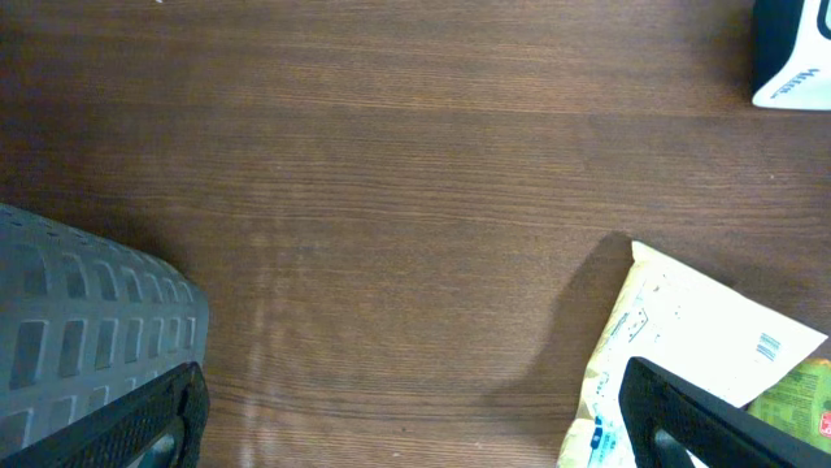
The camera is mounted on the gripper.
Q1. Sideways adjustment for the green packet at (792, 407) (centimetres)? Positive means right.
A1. +25.9

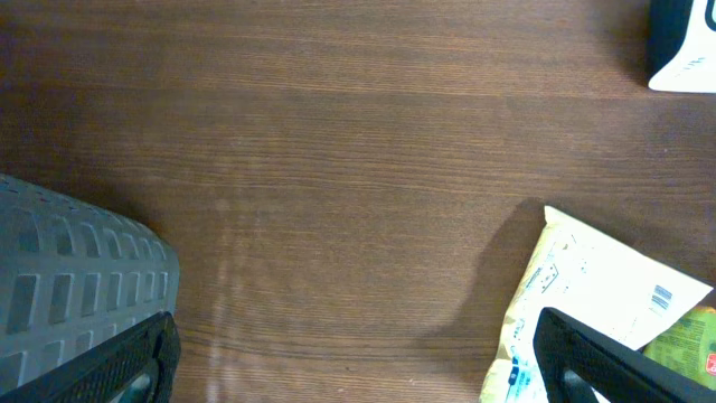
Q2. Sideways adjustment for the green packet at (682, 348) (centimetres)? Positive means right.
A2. +25.8

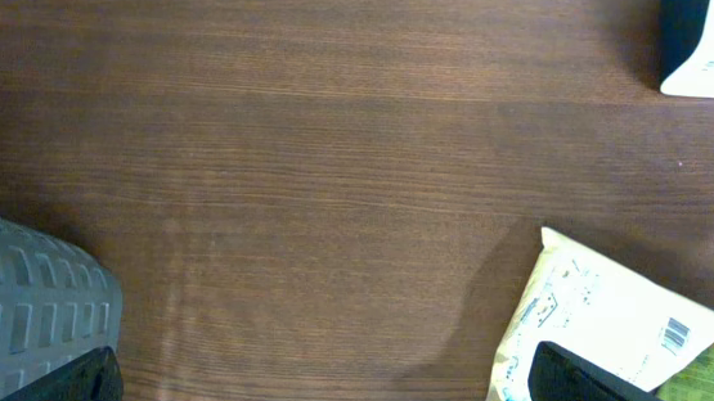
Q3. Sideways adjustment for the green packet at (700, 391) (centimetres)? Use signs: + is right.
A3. +25.9

